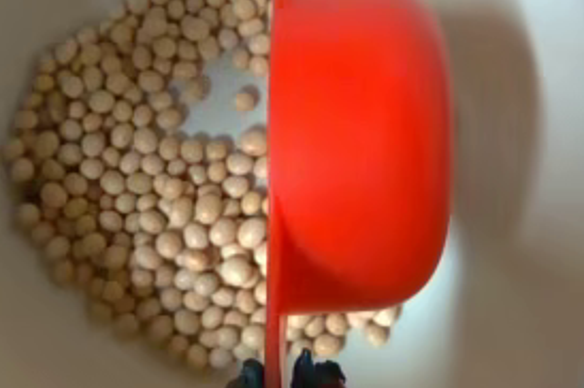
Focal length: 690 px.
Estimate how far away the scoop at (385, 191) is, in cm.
10.4
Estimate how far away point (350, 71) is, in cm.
9.9
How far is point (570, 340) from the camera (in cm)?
13.3
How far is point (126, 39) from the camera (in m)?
0.199
